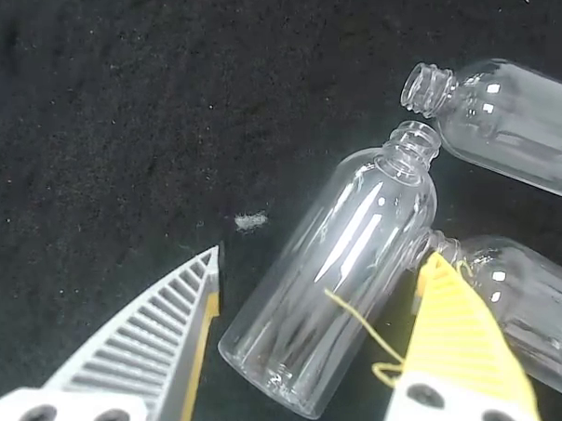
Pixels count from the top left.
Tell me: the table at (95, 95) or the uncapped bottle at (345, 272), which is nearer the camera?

The uncapped bottle is in front.

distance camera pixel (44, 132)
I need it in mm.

Estimated at 170 mm.

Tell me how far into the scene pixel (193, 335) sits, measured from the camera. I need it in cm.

That's 9.2 cm.

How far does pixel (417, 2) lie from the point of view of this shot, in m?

It's 0.205 m away.

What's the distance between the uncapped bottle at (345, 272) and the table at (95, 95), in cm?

It comes to 12.6 cm.

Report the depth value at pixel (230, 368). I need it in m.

0.165 m from the camera.

